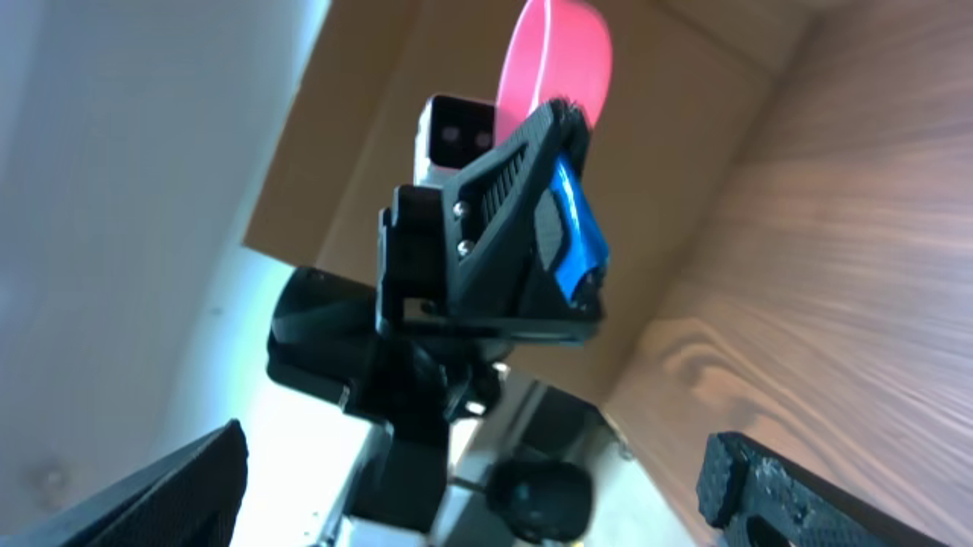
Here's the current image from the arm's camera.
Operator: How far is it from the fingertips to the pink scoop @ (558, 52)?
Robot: Approximately 5.9 inches
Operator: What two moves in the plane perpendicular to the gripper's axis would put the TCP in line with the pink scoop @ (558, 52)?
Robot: 1.1 inches to the right / 2.8 inches up
